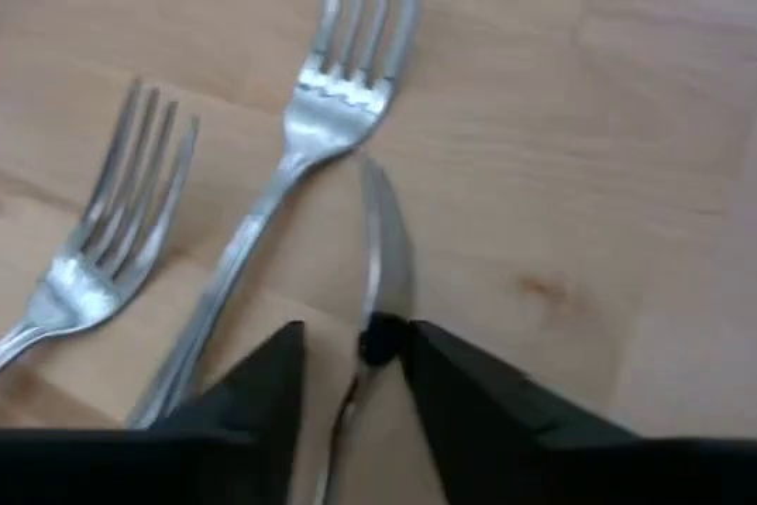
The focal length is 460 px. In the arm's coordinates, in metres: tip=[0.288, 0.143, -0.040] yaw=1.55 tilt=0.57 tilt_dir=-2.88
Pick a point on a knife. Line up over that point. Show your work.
Knife: at (379, 268)
Going straight down, the gripper lands at: (361, 333)
Error right in the picture ≈ 0.006 m
Error up in the picture ≈ 0.013 m
Picture right, in the arm's axes = (cos(yaw), sin(yaw)) = (cos(1.55), sin(1.55)) = (0.021, 1.000)
Picture up, in the arm's axes = (-sin(yaw), cos(yaw)) = (-1.000, 0.021)
Move = error right · picture right + error up · picture up = 0.006 · (0.021, 1.000) + 0.013 · (-1.000, 0.021) = (-0.013, 0.006) m
New position = tip + move = (0.288, 0.143) + (-0.013, 0.006) = (0.275, 0.149) m
Length of the move = √((-0.013)² + 0.006²) = 0.014 m
Lined up before the move (within 0.02 m)? 0.014 < 0.02, so yes
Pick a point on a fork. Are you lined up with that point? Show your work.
Fork: at (286, 184)
Going straight down, the gripper lands at: (361, 333)
Error right in the picture ≈ -0.015 m
Error up in the picture ≈ 0.032 m
Picture right, in the arm's axes = (cos(yaw), sin(yaw)) = (cos(1.55), sin(1.55)) = (0.021, 1.000)
Picture up, in the arm's axes = (-sin(yaw), cos(yaw)) = (-1.000, 0.021)
Move = error right · picture right + error up · picture up = -0.015 · (0.021, 1.000) + 0.032 · (-1.000, 0.021) = (-0.032, -0.014) m
New position = tip + move = (0.288, 0.143) + (-0.032, -0.014) = (0.256, 0.129) m
Length of the move = √((-0.032)² + (-0.014)²) = 0.035 m
Lined up (within 0.02 m)? 0.035 ≥ 0.02, so no
